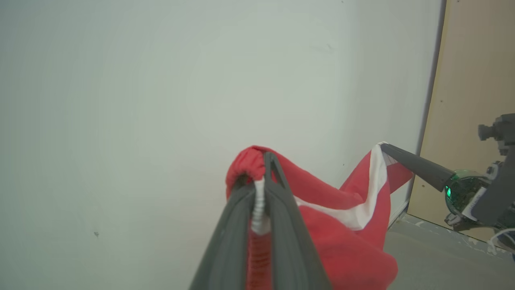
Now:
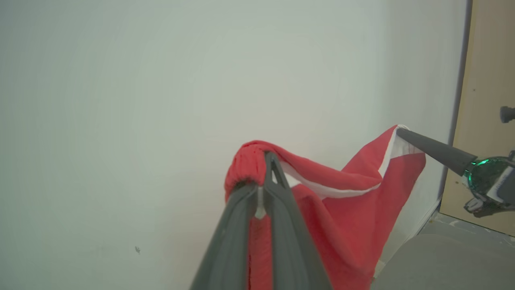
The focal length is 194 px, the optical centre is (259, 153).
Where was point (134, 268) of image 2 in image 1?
[95, 251]
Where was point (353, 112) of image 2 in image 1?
[318, 115]
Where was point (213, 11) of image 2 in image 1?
[177, 18]
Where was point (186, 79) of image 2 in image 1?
[150, 79]
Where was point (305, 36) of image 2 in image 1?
[269, 44]
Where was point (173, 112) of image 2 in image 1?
[136, 109]
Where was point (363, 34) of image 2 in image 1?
[329, 43]
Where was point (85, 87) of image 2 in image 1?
[52, 83]
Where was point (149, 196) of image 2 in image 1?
[111, 185]
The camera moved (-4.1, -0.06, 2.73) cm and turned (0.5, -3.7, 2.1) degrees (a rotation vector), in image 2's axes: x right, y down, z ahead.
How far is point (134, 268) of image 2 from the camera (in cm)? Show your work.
Match in image 1: (95, 251)
Lens distortion: too large to triangulate
Estimated depth ≈ 21.5 cm
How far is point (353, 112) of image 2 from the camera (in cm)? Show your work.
Match in image 1: (318, 115)
Lens distortion: small
Corrected for the turn = (318, 115) rotated by (-0.5, 3.7, -2.1) degrees = (330, 114)
Parallax in x = 330 − 353 = -23 px
Pixels from centre = 330 − 259 = 71 px
Depth = (focal length × move right − pixels from centre × move ahead) / parallax = (194 × (-4.1) − 71 × 2.73) / (-23) = (-795.4 − 193.83) / (-23) = -989.23 / (-23) = 43.0 cm
